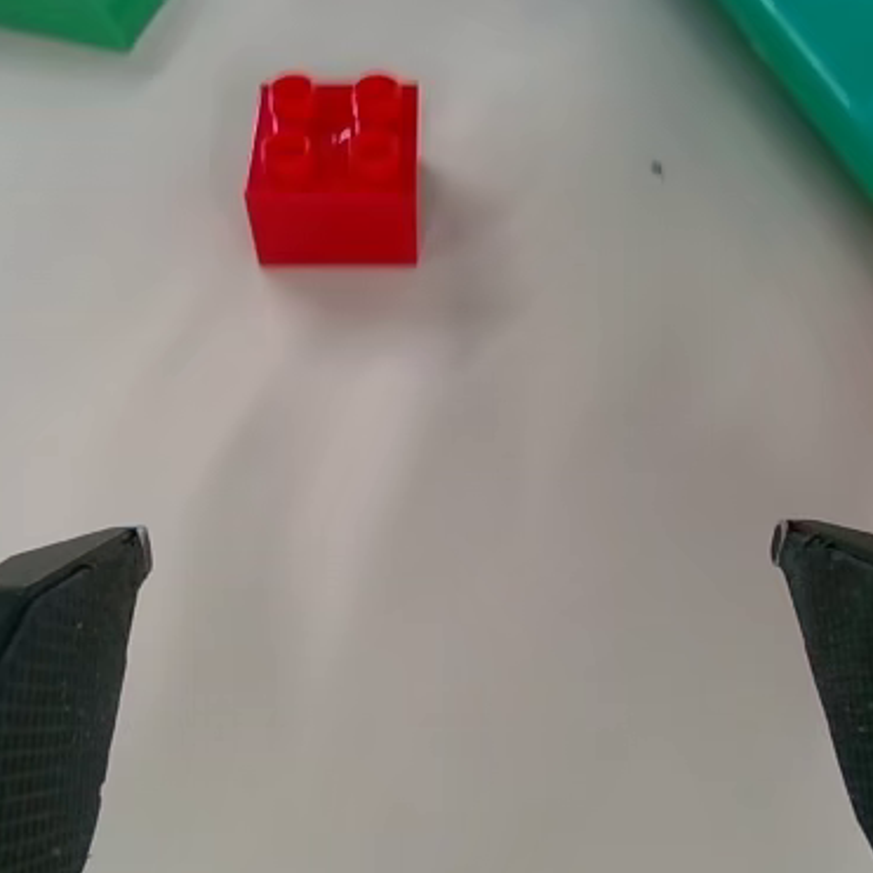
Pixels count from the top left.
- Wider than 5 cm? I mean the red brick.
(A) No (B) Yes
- (A) No
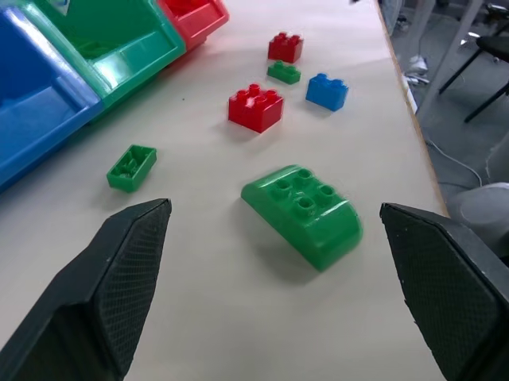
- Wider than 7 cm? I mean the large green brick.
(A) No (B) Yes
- (A) No
